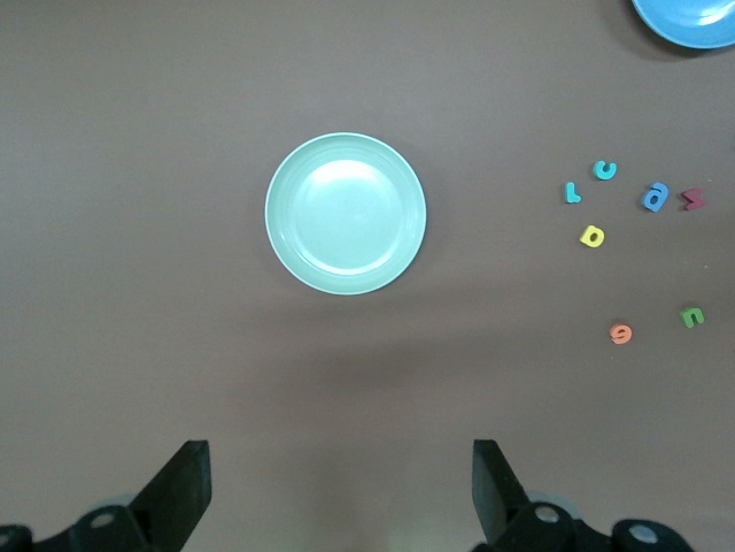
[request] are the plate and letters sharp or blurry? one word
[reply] Sharp
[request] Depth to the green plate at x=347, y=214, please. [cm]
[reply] 56.2 cm.
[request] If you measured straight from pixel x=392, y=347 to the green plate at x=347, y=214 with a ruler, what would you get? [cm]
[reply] 18.7 cm.
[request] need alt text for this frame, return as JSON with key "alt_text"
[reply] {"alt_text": "Overhead view of a mint green plate on a grey surface, with small colorful letters to its right, part of a blue dish in the top corner and two black gripper fingers at the bottom."}
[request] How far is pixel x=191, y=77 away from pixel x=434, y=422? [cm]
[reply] 54.8 cm.
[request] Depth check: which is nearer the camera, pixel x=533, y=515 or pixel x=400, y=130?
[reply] Pixel x=533, y=515.
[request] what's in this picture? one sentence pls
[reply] A gripper's two dark fingers point in over a grey surface holding a light green plate, a scatter of small colored letters and a partly visible blue dish.
